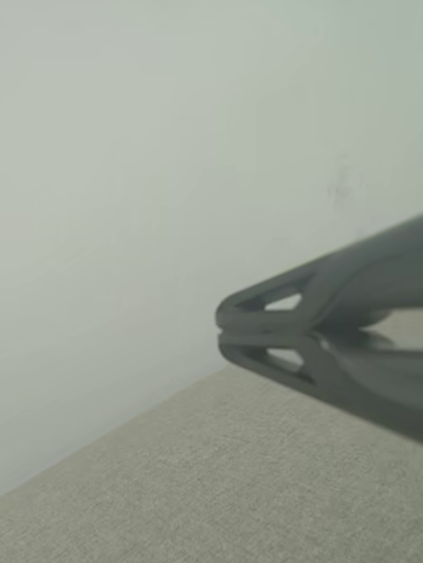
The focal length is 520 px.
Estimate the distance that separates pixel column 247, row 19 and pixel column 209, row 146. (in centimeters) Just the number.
21.4
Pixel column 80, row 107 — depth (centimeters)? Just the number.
63.5
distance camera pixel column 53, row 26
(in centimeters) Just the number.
61.6
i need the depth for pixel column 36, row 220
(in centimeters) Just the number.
59.8
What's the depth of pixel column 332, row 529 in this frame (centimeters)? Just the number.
22.0
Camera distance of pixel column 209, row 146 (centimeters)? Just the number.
75.2
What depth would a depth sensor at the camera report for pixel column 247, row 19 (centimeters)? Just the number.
80.0
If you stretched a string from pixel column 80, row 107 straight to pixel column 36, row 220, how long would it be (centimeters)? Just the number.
15.0
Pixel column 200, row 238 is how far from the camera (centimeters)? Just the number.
73.9
